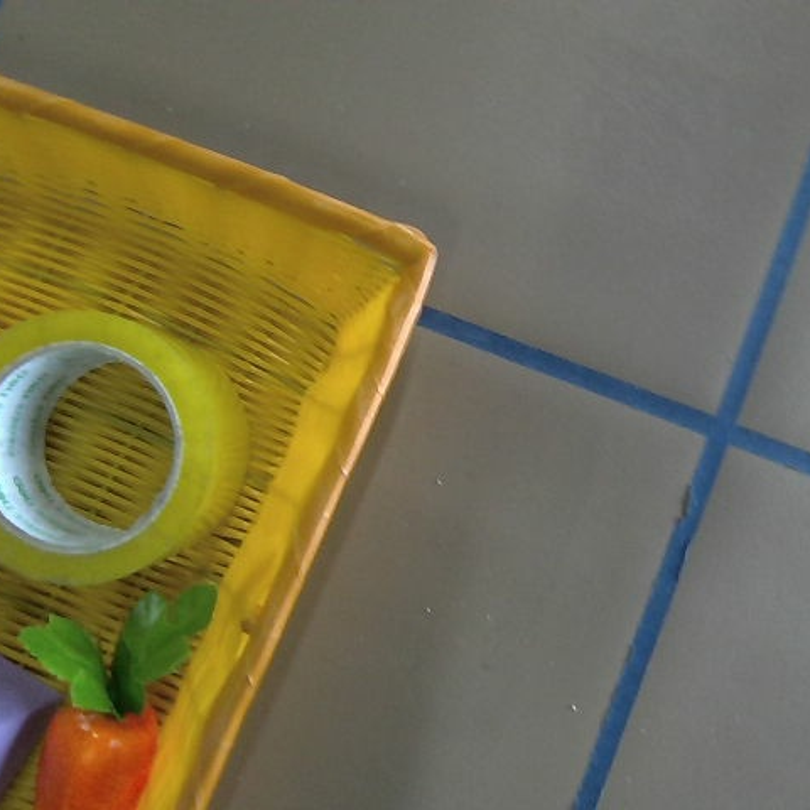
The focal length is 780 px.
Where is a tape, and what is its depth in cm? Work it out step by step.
Pixel: (7, 505)
Edges: (98, 314), (98, 581)
Size in the image = 581 - 314 = 267 px
Real size ≈ 10.4 cm
Depth = focal length * real size / size in the image = 780 * 10.4 / 267 = 30.4 cm
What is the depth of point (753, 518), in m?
0.35
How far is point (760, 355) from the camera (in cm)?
36.1
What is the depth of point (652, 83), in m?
0.37
